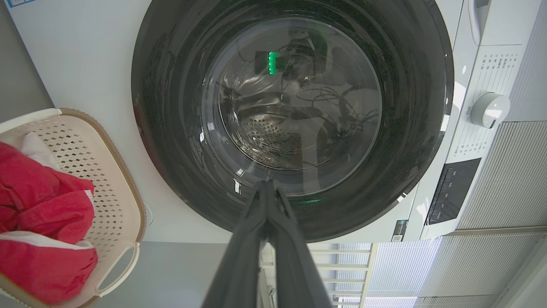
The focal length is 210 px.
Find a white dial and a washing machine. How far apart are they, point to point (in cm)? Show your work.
White dial: at (492, 105), depth ≈ 27.5 cm
Washing machine: at (336, 97), depth ≈ 32.6 cm
Offset in the image plane ≈ 20.5 cm
Depth offset = 32.6 − 27.5 = 5.1 cm
Straight-line distance = √(offset in the image plane² + depth offset²) = √(20.5² + 5.1²) = 21.1 cm
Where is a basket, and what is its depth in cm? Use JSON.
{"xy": [71, 133], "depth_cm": 33.7}
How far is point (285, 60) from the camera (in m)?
0.318
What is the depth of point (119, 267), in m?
0.369
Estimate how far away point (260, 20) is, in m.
0.275
